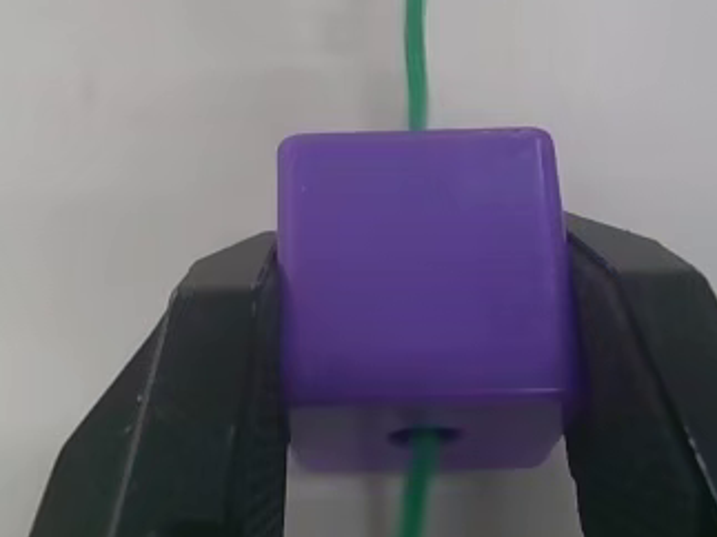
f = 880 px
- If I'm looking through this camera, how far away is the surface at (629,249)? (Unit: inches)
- 3.3 in
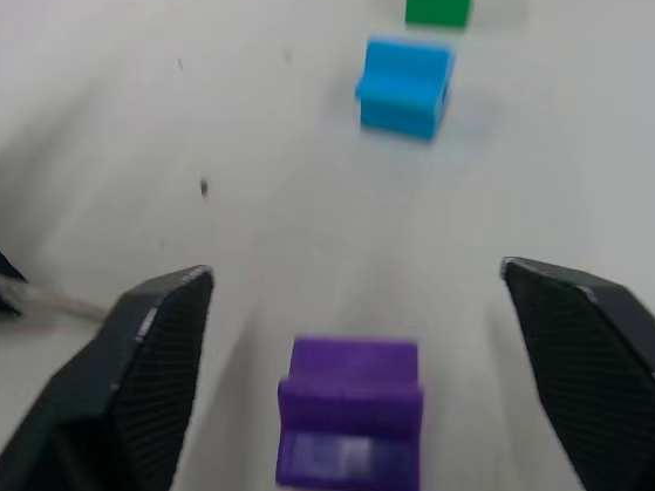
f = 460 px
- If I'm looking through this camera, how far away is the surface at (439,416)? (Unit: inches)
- 4.3 in
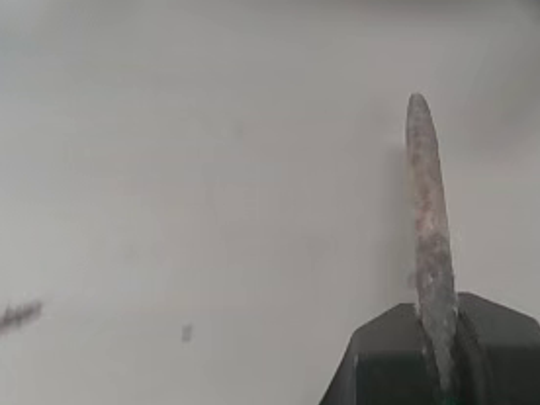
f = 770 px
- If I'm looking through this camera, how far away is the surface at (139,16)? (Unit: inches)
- 6.0 in
